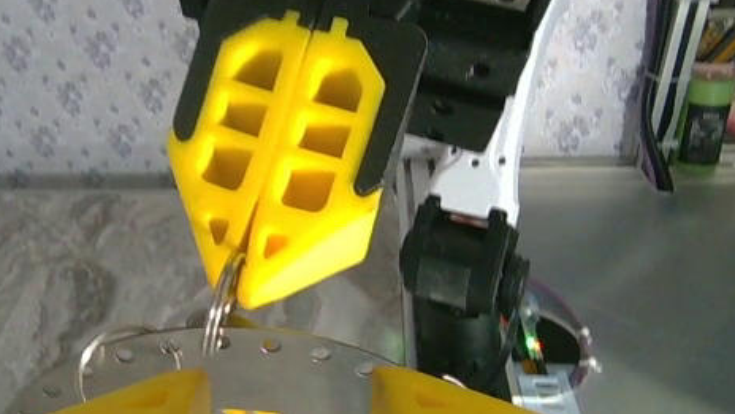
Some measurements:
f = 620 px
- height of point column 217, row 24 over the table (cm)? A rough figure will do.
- 38cm
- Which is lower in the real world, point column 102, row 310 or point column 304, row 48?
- point column 102, row 310
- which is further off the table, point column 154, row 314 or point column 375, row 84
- point column 375, row 84
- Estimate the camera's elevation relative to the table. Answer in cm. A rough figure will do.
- 42cm
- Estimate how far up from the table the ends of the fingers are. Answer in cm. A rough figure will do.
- 34cm
